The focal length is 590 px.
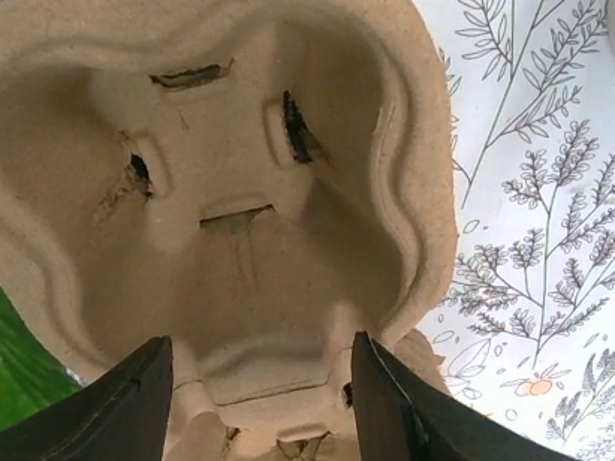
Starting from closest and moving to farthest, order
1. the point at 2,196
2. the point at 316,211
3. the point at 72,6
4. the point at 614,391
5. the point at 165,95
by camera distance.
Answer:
the point at 72,6
the point at 2,196
the point at 165,95
the point at 316,211
the point at 614,391

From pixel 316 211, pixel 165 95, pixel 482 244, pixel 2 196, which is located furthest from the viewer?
pixel 482 244

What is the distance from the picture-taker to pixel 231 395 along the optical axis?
0.160 m

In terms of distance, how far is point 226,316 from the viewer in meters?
0.157

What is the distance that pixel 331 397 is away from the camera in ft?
0.541

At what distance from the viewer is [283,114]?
160 mm

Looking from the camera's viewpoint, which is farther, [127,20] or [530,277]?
[530,277]

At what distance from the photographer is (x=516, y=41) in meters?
0.190

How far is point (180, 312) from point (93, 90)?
0.063 metres

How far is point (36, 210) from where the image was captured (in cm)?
12.6

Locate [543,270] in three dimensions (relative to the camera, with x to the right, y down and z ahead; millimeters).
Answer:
(95, 16, 243)

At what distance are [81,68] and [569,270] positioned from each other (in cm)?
20.3

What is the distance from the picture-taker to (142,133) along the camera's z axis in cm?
15.7

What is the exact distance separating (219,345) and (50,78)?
0.252 feet

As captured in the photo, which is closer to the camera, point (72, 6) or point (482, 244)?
point (72, 6)

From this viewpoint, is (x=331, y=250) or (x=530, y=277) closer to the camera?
(x=331, y=250)

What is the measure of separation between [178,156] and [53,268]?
0.161 ft

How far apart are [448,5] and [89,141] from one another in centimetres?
11.2

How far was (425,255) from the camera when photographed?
0.460 feet

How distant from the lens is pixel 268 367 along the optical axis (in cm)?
15.5

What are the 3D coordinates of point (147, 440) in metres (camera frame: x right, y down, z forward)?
(-0.031, 0.040, 0.108)

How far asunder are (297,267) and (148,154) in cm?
5.1

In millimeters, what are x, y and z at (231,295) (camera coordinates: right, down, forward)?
(-21, 18, 160)
